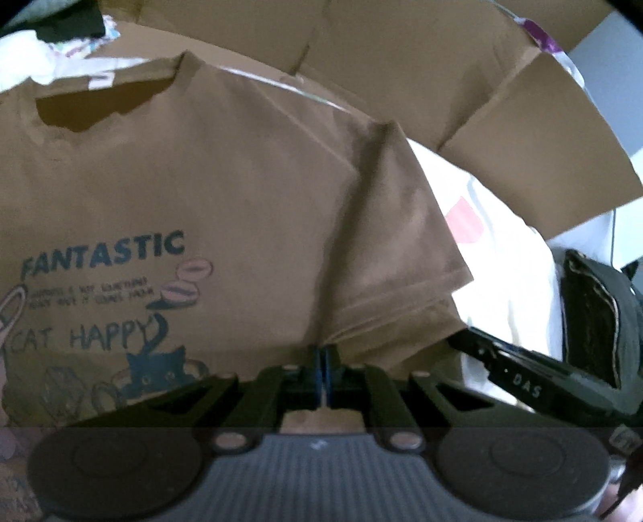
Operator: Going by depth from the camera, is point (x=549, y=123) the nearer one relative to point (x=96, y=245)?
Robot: no
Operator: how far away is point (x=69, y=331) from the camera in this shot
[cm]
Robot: roughly 11.3 cm
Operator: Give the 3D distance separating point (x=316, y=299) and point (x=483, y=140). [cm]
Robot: roughly 27.8 cm
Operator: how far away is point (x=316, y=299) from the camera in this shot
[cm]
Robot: roughly 17.9 cm
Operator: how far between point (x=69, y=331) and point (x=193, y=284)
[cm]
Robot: roughly 7.8 cm
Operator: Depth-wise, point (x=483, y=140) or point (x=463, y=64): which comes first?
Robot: point (x=463, y=64)
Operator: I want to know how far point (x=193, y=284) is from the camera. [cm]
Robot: roughly 15.1 cm
